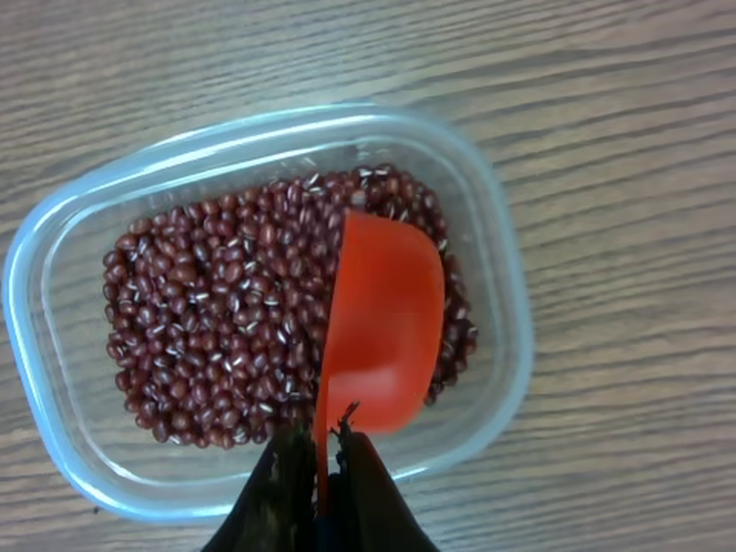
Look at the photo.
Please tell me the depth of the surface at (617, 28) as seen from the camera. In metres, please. 0.216 m
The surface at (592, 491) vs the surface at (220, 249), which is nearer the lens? the surface at (220, 249)
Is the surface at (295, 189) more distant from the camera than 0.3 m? nope
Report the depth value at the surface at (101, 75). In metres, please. 0.209 m
